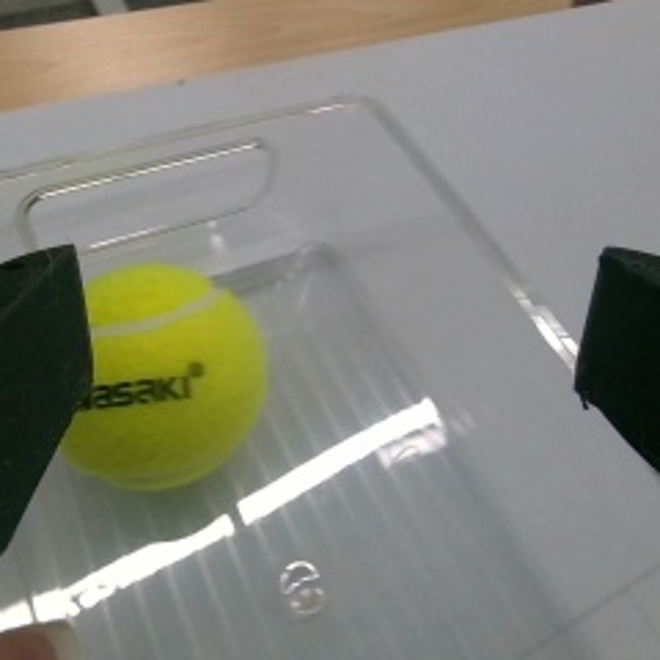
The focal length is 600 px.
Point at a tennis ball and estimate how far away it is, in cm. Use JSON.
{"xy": [169, 408], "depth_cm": 15.1}
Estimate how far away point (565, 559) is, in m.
0.20
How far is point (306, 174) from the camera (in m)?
0.28
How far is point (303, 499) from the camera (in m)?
0.20
